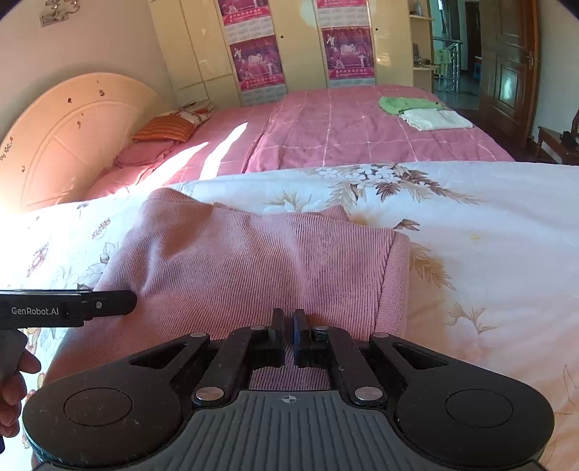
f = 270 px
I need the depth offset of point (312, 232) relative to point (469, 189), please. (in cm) -6.1 centimeters
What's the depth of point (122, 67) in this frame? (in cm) 127.8 centimeters
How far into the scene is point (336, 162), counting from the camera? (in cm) 77.7 centimeters
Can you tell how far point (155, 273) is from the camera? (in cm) 16.5 centimeters
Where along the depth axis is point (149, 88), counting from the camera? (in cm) 154.6 centimeters
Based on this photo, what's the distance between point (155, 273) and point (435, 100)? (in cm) 153.1 centimeters
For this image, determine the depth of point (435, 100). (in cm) 112.7 centimeters
